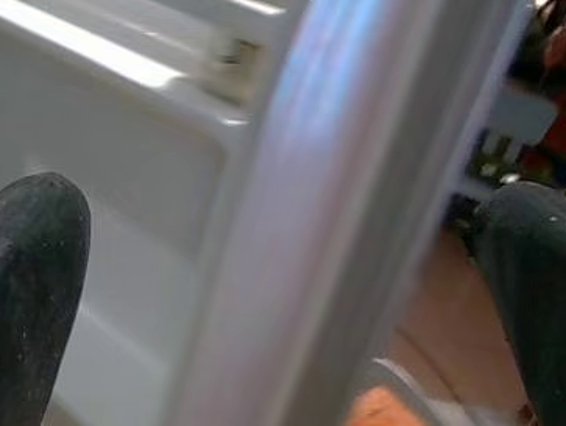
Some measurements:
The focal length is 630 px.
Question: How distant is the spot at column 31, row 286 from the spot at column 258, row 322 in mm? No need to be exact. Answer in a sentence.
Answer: distance from the spot at column 258, row 322 to the spot at column 31, row 286 is roughly 248 millimetres

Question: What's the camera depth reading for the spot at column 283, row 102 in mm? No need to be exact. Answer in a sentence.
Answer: From where the picture was taken, the spot at column 283, row 102 is about 250 millimetres away.

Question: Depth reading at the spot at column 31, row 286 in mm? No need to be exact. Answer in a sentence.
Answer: The range from the camera to the spot at column 31, row 286 is 75 millimetres.

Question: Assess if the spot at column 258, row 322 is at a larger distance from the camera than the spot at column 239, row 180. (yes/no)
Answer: yes

